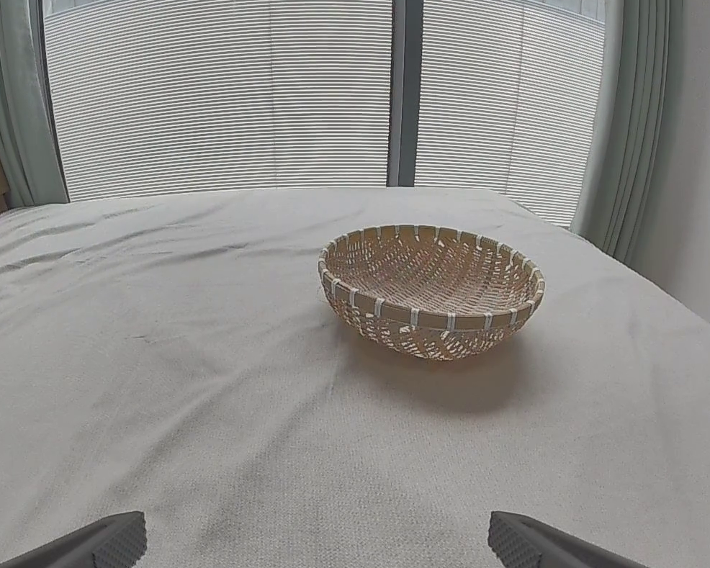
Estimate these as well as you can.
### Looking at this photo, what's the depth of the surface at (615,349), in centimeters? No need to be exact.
The camera is 44 centimeters from the surface at (615,349).

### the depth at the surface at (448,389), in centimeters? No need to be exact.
36 centimeters.

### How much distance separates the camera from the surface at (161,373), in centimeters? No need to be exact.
Roughly 36 centimeters from the viewpoint.

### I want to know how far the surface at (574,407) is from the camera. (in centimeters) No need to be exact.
34 centimeters or so.

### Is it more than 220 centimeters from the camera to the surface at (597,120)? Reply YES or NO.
NO

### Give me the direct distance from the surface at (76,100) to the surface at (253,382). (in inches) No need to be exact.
They're about 62 inches apart.

